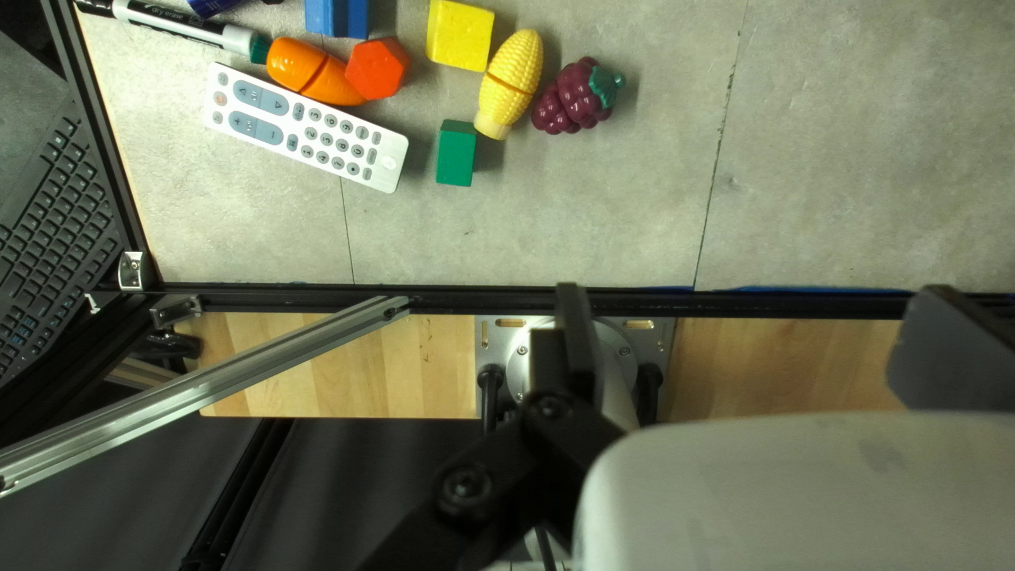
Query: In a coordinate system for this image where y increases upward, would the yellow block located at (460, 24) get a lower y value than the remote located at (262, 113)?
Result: No
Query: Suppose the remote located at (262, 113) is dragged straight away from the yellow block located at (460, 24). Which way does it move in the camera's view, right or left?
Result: Left
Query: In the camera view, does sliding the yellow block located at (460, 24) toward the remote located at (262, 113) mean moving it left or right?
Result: Left
